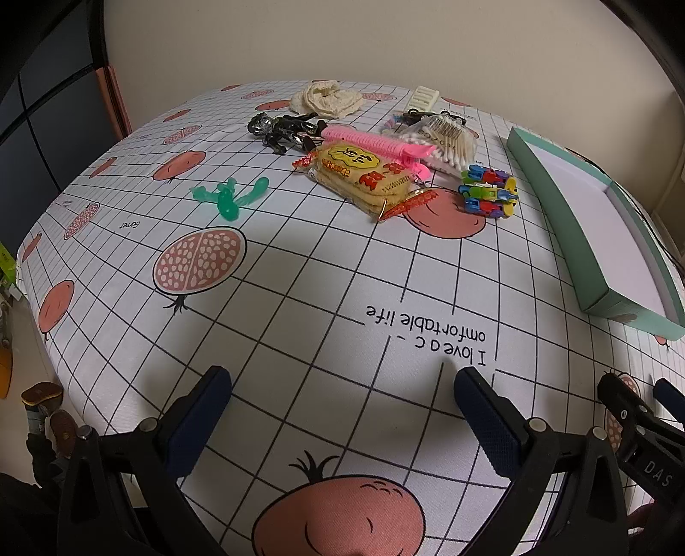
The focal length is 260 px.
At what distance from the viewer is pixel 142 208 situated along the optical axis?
0.647ft

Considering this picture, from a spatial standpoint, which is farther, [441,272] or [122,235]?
[122,235]

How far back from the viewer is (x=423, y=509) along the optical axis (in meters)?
0.080

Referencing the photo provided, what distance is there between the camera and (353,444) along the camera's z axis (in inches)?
3.90

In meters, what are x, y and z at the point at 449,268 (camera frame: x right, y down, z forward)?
(0.066, -0.016, 0.151)

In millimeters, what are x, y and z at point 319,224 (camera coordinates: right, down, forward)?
(-15, -47, 172)

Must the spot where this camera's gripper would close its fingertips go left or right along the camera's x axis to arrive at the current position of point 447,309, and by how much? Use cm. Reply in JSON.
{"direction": "right", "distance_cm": 5.8}

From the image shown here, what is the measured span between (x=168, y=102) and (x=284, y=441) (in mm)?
1270

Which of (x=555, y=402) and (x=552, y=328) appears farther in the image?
(x=552, y=328)

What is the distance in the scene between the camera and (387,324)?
131 mm

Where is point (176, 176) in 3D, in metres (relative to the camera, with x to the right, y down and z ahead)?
(-0.181, -0.129, 0.226)

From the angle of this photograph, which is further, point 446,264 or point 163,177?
point 163,177

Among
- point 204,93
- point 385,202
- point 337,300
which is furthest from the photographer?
point 204,93

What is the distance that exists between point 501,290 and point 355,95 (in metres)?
0.312

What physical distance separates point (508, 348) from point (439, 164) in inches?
6.44

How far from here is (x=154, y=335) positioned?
126mm

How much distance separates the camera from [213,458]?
0.092m

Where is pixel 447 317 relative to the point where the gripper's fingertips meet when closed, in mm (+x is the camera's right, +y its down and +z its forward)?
(57, -22, 2)

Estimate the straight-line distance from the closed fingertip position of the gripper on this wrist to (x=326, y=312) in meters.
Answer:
0.027

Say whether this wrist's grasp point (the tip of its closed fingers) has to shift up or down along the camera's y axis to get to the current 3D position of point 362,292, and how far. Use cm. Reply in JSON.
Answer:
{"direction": "up", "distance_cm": 3.6}

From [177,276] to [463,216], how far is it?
209 millimetres

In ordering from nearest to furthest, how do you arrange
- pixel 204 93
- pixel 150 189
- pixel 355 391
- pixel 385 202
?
pixel 355 391 < pixel 385 202 < pixel 150 189 < pixel 204 93

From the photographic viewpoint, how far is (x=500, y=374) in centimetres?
11.4

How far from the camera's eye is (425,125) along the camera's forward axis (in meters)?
0.206

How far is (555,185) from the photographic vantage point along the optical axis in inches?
6.65

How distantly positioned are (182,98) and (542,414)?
124.2 centimetres

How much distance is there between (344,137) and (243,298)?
6.67 inches
